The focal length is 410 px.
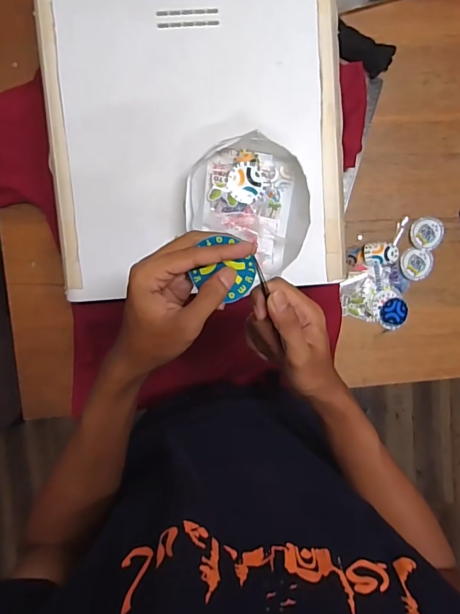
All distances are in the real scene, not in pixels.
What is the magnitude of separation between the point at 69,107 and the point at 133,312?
0.375 metres

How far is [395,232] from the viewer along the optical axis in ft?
2.470

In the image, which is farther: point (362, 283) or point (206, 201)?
point (362, 283)

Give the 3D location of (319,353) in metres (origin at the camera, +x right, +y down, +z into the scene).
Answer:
(0.081, 0.042, 0.375)

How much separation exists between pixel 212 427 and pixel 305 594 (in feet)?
0.757

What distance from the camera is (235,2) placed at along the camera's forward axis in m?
0.548

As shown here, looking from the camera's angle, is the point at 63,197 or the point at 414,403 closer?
the point at 63,197

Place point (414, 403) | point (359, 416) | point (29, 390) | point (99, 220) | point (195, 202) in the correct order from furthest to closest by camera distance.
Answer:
point (414, 403), point (29, 390), point (99, 220), point (195, 202), point (359, 416)

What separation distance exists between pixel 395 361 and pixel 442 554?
416 millimetres

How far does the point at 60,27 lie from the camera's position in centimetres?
54.5

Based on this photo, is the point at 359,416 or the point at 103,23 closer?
the point at 359,416

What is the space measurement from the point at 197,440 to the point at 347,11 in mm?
733

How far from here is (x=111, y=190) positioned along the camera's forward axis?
1.900ft

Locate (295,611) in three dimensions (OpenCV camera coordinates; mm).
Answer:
(43, 200, 270)

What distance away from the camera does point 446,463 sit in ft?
5.385

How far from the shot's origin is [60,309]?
74.4 centimetres

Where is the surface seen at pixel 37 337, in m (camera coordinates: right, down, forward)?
(-0.347, 0.055, 0.738)

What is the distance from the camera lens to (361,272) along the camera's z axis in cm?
75.5

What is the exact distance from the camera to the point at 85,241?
57.5cm

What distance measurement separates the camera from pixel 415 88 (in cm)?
73.9

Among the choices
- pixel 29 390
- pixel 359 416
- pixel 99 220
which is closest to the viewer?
pixel 359 416

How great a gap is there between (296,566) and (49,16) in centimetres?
68.8

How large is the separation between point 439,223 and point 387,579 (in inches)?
24.50
